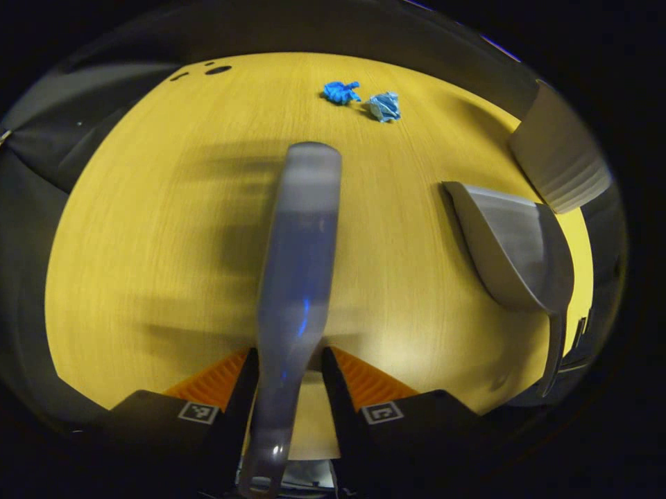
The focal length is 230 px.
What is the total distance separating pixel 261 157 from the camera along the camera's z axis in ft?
0.597

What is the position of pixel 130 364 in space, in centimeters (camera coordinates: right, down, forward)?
(-16.4, 11.4, 10.2)

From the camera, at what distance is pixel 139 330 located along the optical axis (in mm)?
115

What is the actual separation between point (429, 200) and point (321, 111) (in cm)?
16.7

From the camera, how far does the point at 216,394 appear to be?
0.234ft

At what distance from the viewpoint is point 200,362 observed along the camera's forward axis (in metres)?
0.120

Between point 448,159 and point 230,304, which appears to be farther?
point 448,159

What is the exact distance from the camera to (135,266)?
5.12 inches

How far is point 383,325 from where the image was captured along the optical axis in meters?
0.155

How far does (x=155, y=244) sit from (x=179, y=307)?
6.4 cm

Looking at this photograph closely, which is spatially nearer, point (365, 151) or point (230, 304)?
point (230, 304)

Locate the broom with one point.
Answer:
(297,277)

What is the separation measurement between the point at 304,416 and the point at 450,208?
0.245 m

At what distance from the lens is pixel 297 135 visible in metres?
0.198

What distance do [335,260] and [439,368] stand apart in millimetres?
142

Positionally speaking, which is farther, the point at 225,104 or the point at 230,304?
the point at 225,104

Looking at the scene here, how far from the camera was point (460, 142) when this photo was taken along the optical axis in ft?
0.799

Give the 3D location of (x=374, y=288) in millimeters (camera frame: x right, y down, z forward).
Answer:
(32, 33, 162)
